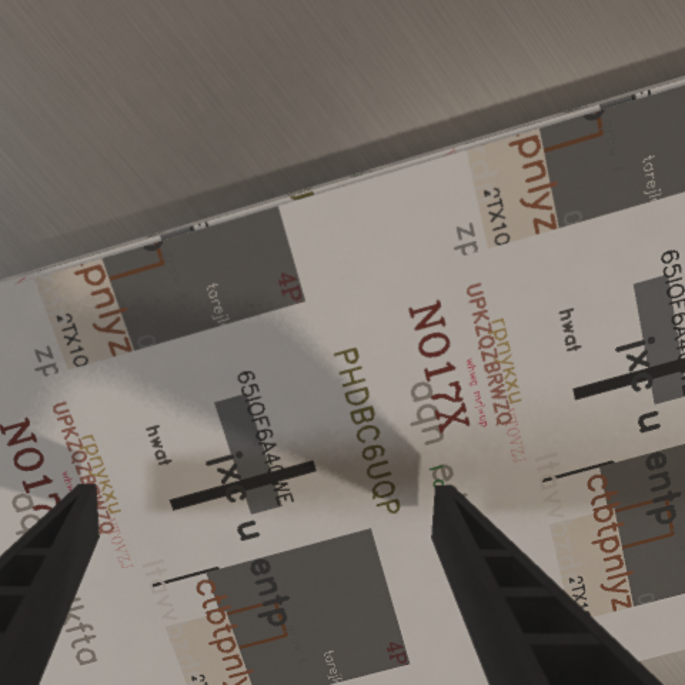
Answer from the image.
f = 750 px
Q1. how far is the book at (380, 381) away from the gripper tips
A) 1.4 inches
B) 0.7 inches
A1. A

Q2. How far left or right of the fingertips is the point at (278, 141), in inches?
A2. 0.1 inches to the right

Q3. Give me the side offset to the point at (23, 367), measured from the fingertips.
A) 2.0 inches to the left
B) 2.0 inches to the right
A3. A

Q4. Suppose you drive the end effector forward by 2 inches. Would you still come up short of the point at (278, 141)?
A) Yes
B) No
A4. B

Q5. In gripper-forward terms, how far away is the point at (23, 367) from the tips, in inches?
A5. 0.4 inches

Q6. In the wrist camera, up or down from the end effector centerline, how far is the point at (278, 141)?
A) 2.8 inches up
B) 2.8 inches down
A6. A

